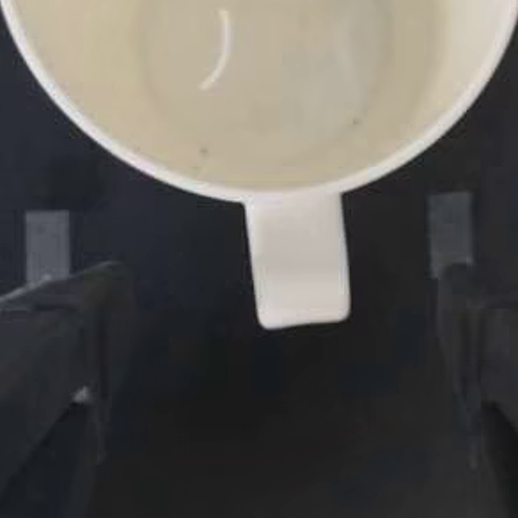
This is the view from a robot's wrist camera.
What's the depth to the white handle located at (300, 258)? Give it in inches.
Around 7.0in
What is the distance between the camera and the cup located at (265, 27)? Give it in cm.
Around 24.9cm
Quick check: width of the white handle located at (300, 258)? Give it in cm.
Around 1.5cm
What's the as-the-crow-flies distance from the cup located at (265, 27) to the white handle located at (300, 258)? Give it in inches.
Around 3.5in
